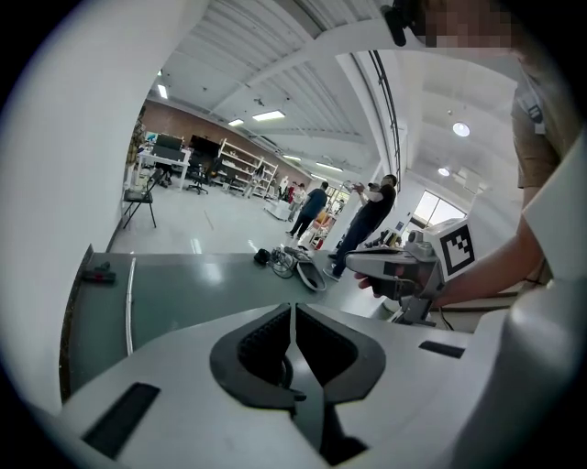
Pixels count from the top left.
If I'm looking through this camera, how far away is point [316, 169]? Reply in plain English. The distance from the camera to point [316, 169] is 5.68 m.
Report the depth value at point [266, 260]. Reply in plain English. The distance between the lens and point [266, 260] is 1.59 m.
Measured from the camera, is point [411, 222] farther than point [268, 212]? yes
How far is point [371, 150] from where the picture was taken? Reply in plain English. The z-distance from the camera to point [371, 150] is 2.32 m.
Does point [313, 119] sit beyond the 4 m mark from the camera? no
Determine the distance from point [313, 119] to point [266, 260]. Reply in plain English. The Euclidean distance from point [313, 119] to point [266, 260] measures 3.28 m.
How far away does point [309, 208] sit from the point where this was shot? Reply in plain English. In this image, the depth of point [309, 208] is roughly 3.35 m.
